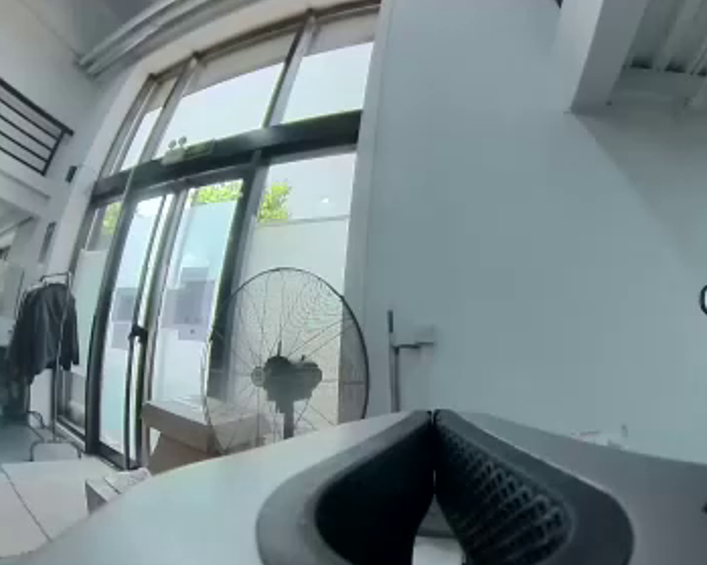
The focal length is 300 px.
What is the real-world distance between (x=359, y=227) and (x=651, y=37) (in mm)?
2033

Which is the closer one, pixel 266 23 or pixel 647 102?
pixel 647 102

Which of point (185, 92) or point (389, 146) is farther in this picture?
point (185, 92)

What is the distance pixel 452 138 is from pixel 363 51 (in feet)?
5.210

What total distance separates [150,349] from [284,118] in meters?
2.091

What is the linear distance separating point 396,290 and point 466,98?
1203 millimetres

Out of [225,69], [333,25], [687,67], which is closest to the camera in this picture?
[687,67]

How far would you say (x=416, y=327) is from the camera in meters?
1.302

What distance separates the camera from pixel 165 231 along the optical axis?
8.344 ft

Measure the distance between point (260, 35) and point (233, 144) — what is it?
6.026ft

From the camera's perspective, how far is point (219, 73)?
303.3cm

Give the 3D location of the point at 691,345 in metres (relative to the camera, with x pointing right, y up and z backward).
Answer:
(1.452, -0.318, -0.829)

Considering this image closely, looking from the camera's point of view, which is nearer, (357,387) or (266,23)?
(357,387)

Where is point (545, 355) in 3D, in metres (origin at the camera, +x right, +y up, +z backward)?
(0.775, -0.318, -1.084)

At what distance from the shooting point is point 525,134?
1335mm

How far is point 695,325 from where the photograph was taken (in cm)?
83.6

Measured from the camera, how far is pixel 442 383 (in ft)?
3.982

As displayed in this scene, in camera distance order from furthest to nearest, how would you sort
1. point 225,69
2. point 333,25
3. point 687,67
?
1. point 225,69
2. point 333,25
3. point 687,67

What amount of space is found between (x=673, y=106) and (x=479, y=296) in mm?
1761

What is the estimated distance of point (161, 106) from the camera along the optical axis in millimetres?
3205

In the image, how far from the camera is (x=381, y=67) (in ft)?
5.933

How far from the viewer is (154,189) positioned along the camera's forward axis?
2707 millimetres

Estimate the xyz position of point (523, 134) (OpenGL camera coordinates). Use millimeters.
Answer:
(869, 792, -1339)
